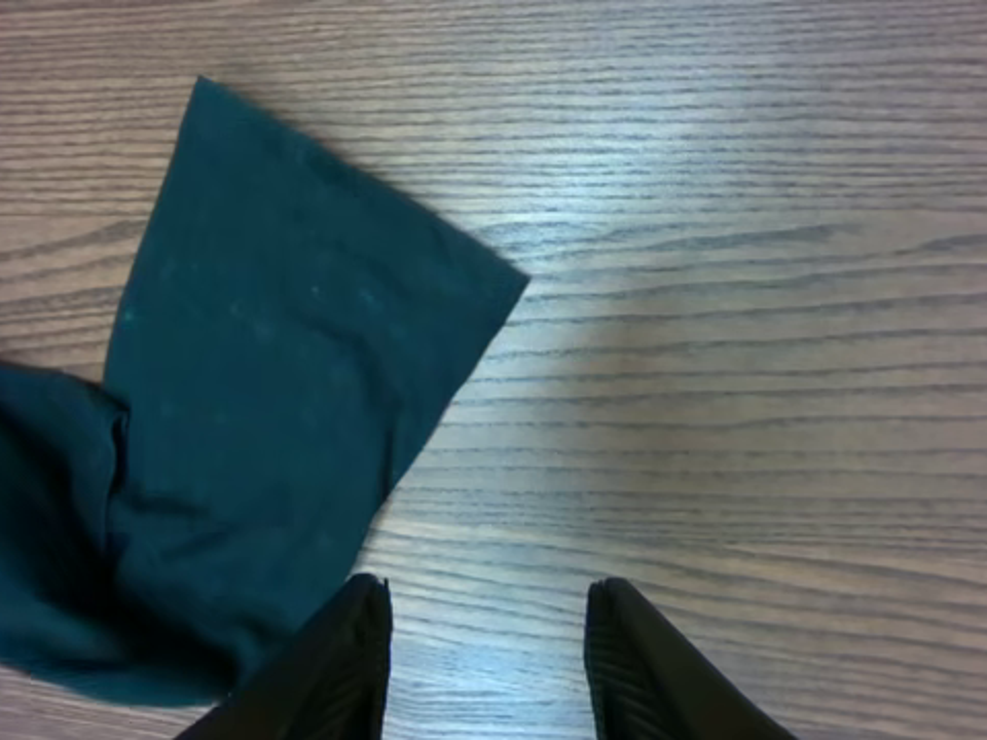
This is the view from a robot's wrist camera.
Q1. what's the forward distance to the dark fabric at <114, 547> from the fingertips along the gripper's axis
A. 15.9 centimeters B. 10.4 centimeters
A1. A.

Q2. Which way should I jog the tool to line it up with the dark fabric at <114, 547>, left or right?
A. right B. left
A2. B.

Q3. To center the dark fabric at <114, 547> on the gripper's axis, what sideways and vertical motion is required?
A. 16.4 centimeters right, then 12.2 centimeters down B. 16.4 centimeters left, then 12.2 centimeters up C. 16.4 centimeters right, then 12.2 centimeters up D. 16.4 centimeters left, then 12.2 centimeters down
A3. D.

